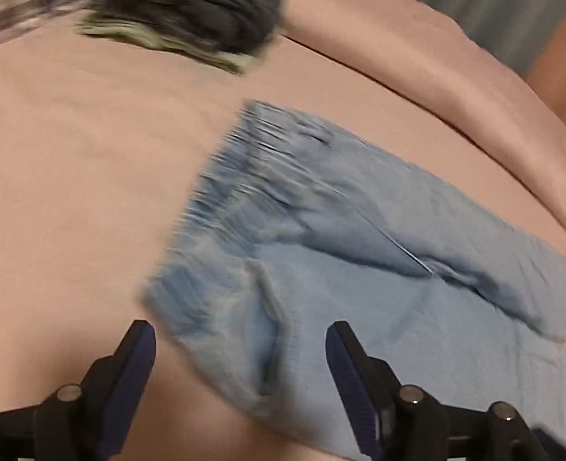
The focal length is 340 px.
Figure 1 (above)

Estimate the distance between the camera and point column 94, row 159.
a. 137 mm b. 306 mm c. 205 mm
c
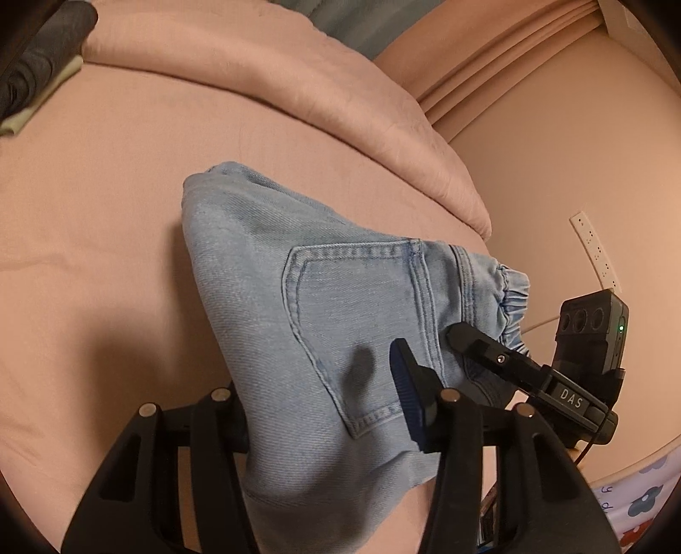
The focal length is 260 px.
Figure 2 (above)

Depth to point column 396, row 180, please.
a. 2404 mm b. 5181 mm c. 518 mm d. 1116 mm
c
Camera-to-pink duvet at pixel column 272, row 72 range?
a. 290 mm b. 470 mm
a
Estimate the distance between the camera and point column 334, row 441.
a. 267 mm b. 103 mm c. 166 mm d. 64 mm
b
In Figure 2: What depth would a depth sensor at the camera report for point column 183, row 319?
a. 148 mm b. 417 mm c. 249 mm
a
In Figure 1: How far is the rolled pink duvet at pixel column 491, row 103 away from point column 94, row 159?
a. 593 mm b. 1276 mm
a
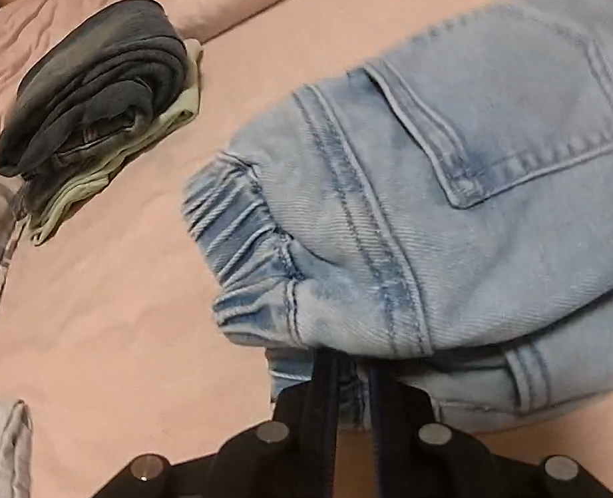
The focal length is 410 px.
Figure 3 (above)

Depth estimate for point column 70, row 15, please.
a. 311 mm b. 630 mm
b
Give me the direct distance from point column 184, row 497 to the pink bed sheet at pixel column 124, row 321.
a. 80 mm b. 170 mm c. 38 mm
b
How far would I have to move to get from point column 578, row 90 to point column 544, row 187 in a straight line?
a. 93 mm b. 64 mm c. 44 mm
c
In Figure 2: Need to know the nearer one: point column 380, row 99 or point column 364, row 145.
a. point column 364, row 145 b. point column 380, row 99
a
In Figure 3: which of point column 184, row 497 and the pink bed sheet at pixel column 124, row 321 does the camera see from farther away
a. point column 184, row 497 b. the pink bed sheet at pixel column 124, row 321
b
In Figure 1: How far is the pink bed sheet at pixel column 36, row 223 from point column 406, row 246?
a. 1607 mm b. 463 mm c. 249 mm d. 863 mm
c
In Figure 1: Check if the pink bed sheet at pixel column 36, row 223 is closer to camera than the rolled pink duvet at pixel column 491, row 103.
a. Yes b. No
a
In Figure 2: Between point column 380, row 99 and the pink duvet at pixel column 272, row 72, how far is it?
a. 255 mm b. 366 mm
b
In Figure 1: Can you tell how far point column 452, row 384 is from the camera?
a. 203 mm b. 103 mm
a
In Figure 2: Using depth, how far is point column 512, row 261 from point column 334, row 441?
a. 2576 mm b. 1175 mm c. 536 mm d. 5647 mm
b
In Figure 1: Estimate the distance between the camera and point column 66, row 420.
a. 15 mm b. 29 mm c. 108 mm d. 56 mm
d
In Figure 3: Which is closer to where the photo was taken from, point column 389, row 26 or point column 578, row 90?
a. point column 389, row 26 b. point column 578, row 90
b
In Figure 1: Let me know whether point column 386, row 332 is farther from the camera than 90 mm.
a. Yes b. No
a
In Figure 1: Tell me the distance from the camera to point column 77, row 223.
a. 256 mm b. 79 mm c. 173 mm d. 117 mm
c
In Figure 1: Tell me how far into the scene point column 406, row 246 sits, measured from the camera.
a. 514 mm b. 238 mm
b
